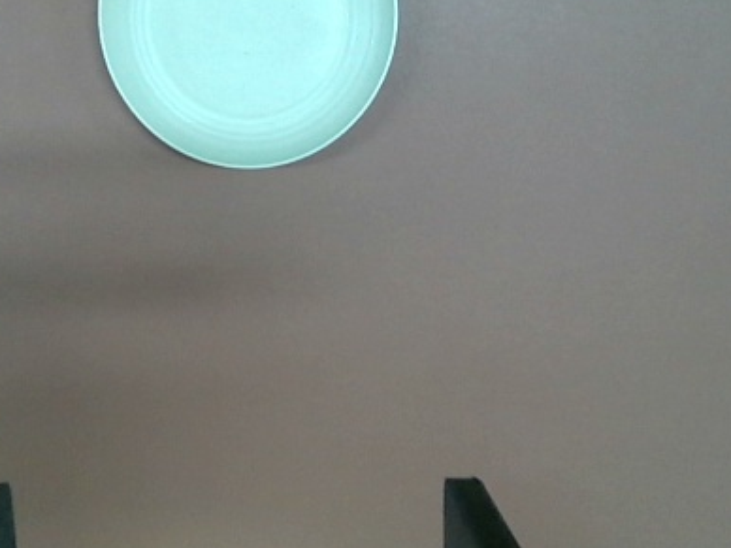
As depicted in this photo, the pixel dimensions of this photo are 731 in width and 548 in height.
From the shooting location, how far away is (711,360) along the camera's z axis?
669mm

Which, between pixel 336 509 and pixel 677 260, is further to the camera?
pixel 336 509

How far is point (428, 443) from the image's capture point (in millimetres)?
669

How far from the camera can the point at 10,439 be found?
63.2 centimetres

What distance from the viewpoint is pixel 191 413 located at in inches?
25.19

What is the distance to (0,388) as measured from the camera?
2.023 feet

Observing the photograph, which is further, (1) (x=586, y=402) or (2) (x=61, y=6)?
(1) (x=586, y=402)

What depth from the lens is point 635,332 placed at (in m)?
0.655

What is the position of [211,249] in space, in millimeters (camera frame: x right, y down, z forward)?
(-128, -21, 598)

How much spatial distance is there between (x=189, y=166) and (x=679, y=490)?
524 mm

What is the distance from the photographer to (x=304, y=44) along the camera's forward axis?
0.554 m

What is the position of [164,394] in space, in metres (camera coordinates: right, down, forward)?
(-0.177, 0.106, 0.632)

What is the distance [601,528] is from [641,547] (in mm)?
43

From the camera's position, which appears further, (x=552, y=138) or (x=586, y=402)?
(x=586, y=402)

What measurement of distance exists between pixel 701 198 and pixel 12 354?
1.950 feet

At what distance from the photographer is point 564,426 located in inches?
26.61

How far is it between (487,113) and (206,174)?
22.9cm

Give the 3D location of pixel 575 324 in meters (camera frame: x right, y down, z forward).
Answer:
(0.176, 0.042, 0.648)

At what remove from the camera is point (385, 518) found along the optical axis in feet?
2.257

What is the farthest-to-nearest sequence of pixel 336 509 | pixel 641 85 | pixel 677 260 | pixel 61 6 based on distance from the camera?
pixel 336 509 → pixel 677 260 → pixel 641 85 → pixel 61 6

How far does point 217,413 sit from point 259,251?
6.04 inches

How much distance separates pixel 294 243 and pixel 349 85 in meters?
0.136

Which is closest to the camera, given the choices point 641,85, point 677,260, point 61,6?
point 61,6
